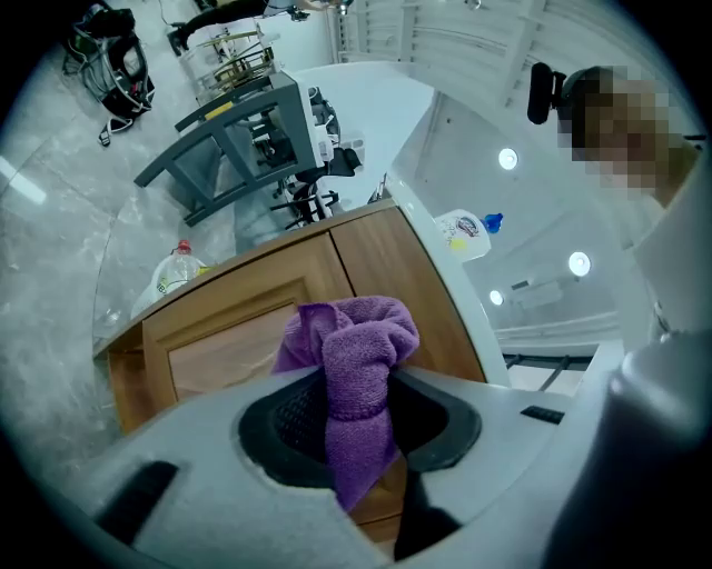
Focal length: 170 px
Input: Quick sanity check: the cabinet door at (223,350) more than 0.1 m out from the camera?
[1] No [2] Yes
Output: 2
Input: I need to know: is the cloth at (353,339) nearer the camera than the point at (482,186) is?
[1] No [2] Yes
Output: 2
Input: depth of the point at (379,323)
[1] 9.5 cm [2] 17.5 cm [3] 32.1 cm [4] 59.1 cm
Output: 1
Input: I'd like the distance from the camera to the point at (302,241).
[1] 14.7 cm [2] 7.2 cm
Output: 1
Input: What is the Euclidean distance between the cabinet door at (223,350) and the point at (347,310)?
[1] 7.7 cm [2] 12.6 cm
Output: 2
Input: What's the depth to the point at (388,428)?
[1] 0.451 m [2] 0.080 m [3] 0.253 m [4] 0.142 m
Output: 2
